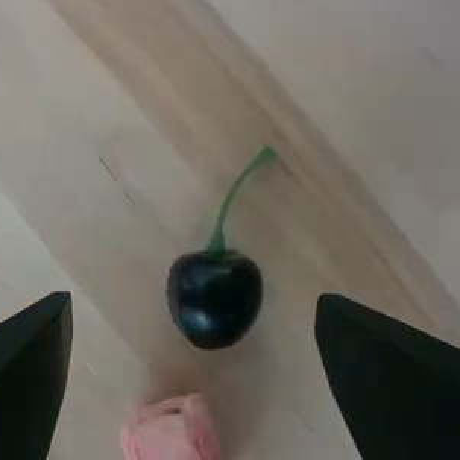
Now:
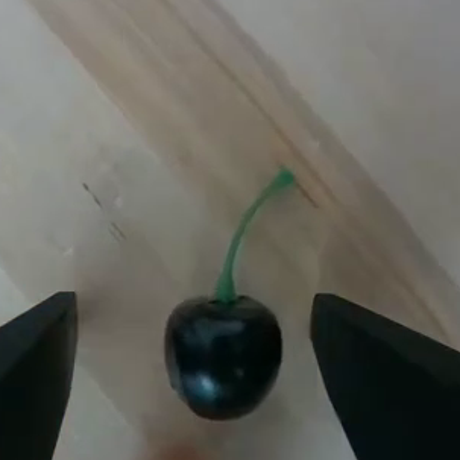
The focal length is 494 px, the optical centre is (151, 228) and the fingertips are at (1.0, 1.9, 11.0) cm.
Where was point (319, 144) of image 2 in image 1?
[295, 124]
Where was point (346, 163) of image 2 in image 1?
[319, 140]
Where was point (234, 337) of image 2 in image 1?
[224, 281]
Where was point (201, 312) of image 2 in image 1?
[196, 262]
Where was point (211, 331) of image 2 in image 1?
[205, 276]
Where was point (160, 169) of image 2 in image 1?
[163, 145]
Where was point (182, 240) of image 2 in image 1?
[181, 204]
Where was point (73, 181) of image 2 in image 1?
[90, 155]
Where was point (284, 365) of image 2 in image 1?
[266, 305]
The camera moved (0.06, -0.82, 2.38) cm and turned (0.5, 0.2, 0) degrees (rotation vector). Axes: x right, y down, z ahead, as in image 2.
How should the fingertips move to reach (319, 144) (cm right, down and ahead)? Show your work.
In image 1: (295, 124)
Lens distortion: small
Without the rotation = (295, 124) rotated by (-0.5, -0.2, 0) degrees = (293, 129)
Parallax in x = 293 - 319 = -26 px
Pixels from centre = 293 - 151 = 142 px
Depth = (focal length · move right - pixels from centre · move ahead) / parallax = (494 · 0.06 - 142 · 2.38) / (-26) = (29.64 - 337.96) / (-26) = -308.32 / (-26) = 11.9 cm
Right of the camera = (x - centre x) · depth / focal length = (319 - 151) · 11.9 / 494 = 4.0 cm
Down from the camera = (y - centre y) · depth / focal length = (144 - 228) · 11.9 / 494 = -2.0 cm
From the fingertips = (right, down, depth) - fingertips = (4.0, -2.0, 11.9) - (1.0, 1.9, 11.0) = (3.0, -3.9, 0.9) cm
Between the fingers? no
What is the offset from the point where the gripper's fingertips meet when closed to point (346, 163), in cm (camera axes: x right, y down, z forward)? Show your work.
In image 1: (319, 140)
Lens distortion: small
Without the rotation = (319, 140) rotated by (-0.5, -0.2, 0) degrees = (317, 145)
Parallax in x = 317 - 346 = -29 px
Pixels from centre = 317 - 151 = 166 px
Depth = (focal length · move right - pixels from centre · move ahead) / parallax = (494 · 0.06 - 166 · 2.38) / (-29) = (29.64 - 395.08) / (-29) = -365.44 / (-29) = 12.6 cm
Right of the camera = (x - centre x) · depth / focal length = (346 - 151) · 12.6 / 494 = 5.0 cm
Down from the camera = (y - centre y) · depth / focal length = (163 - 228) · 12.6 / 494 = -1.7 cm
From the fingertips = (right, down, depth) - fingertips = (5.0, -1.7, 12.6) - (1.0, 1.9, 11.0) = (4.0, -3.6, 1.6) cm
Between the fingers? no
